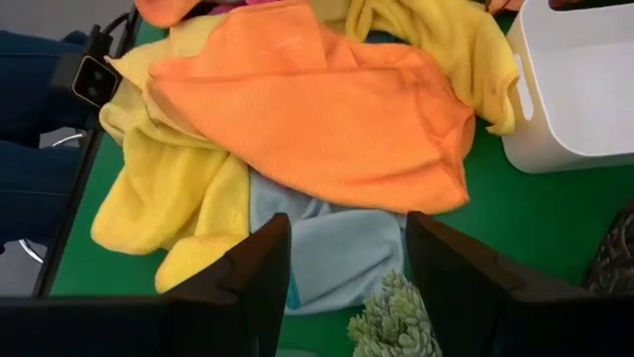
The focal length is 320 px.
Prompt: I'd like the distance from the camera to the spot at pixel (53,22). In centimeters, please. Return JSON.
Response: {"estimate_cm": 143.4}

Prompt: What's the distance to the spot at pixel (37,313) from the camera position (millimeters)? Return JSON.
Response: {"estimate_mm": 35}

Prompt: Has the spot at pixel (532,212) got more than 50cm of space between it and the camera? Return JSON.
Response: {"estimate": false}

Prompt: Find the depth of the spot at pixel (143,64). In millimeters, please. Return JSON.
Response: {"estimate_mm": 321}

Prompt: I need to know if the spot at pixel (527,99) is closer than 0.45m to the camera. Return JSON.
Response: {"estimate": true}

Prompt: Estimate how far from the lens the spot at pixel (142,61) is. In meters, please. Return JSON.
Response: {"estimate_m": 0.325}

